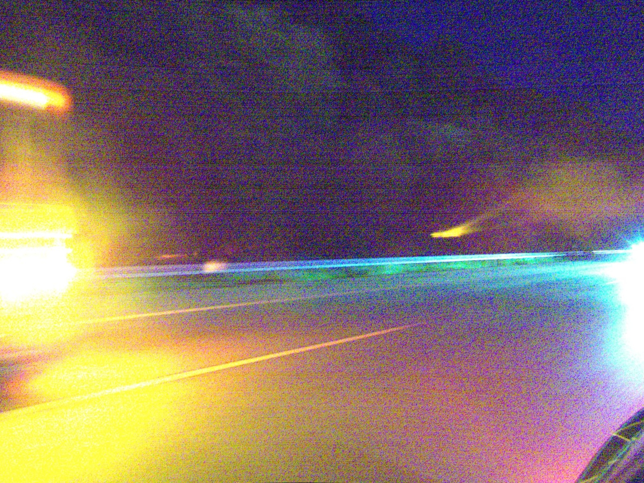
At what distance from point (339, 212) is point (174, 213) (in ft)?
30.4

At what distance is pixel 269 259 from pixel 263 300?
25.0 feet

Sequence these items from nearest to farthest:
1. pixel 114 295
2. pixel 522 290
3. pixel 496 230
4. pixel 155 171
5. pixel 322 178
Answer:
pixel 114 295
pixel 522 290
pixel 155 171
pixel 322 178
pixel 496 230

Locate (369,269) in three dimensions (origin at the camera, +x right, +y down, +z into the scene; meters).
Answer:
(2.22, 1.28, 18.93)

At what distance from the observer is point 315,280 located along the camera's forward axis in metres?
15.2

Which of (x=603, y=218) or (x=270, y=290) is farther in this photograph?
(x=603, y=218)

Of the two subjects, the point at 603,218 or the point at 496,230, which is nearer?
the point at 496,230

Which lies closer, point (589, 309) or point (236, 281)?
point (589, 309)

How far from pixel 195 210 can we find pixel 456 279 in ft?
34.8

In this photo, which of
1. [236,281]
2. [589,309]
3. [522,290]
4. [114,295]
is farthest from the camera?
[236,281]

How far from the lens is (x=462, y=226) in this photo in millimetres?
33054

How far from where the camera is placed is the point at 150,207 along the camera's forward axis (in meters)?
14.7

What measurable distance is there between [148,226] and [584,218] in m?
52.0

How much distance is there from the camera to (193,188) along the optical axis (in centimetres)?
1590

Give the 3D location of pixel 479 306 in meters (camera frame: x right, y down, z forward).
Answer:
(3.63, 1.43, 9.41)

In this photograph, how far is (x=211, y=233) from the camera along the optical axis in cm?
1556

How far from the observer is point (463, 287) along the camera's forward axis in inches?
514

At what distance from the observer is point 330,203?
71.6 ft

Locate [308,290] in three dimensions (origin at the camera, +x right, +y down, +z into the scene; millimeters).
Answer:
(-427, 1413, 11970)

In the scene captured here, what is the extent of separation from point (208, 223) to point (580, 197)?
54.7 metres

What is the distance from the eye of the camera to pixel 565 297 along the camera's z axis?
11.0m

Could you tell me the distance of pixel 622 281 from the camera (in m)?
15.6

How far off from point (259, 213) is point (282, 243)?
2104 mm
